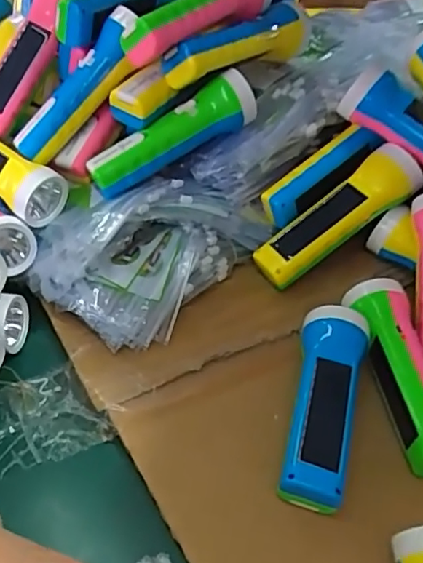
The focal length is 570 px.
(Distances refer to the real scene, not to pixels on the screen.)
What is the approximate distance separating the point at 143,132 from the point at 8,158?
130 mm

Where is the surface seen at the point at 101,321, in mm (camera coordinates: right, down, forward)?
(-98, 36, 493)

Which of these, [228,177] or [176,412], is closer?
[176,412]

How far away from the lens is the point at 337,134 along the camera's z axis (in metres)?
0.581

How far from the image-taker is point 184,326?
0.499 metres

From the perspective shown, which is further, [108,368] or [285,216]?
[285,216]

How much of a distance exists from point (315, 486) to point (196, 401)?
0.119 metres

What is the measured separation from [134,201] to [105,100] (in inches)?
4.23

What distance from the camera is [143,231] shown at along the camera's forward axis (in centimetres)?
53.6

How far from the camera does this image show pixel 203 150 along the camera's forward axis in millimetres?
559

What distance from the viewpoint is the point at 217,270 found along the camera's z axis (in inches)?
21.78

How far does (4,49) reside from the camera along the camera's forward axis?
0.581 metres

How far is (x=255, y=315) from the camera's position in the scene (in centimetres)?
52.8

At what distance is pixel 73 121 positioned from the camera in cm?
52.5

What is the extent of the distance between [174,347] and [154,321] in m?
0.030

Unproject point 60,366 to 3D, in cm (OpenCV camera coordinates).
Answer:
(-13.5, 7.6, 48.9)

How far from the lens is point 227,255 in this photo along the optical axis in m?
0.560

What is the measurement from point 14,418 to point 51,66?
0.360 metres

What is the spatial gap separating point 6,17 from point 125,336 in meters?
0.400

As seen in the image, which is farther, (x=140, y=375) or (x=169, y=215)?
(x=169, y=215)

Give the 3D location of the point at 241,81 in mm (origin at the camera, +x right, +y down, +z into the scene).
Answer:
(24, -183, 541)
